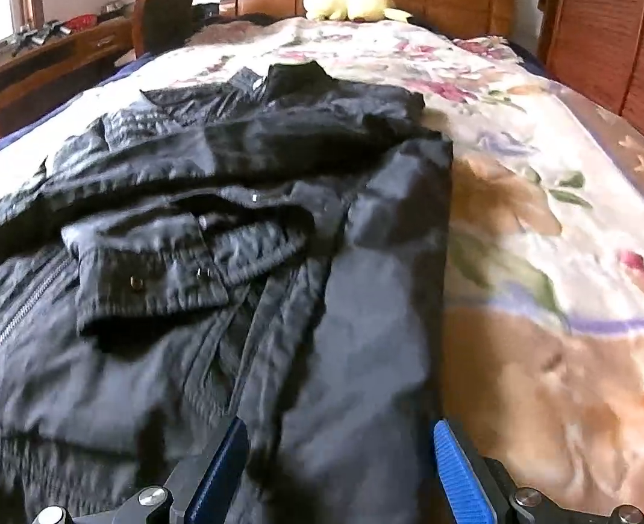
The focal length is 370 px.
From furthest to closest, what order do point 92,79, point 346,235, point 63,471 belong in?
point 92,79, point 346,235, point 63,471

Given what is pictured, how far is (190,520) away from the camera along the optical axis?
5.8 cm

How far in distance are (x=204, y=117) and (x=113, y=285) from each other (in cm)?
34.9

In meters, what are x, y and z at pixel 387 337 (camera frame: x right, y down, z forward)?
(0.027, 0.031, 0.151)

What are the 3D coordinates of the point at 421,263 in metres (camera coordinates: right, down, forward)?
(0.051, 0.000, 0.187)

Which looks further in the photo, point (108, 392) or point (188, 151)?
point (188, 151)

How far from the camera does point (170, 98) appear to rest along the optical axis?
0.495 metres

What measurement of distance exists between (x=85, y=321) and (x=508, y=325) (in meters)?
0.213

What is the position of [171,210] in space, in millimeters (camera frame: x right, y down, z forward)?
(-98, -36, 229)

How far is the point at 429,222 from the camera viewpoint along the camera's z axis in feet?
0.736

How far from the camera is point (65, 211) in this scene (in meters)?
0.231

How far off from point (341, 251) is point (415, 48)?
1158 mm

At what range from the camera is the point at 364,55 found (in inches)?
37.13

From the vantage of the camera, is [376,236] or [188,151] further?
[188,151]

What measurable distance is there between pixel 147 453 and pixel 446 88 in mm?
741

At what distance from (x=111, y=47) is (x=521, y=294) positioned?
2021mm

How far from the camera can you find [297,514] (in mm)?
99

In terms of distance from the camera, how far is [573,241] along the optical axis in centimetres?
26.6

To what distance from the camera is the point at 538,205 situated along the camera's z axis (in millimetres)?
309

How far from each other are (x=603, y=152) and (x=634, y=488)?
0.502 m

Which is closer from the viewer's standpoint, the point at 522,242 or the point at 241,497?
the point at 241,497

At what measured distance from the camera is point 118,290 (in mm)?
160

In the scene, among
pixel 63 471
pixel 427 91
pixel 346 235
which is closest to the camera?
pixel 63 471
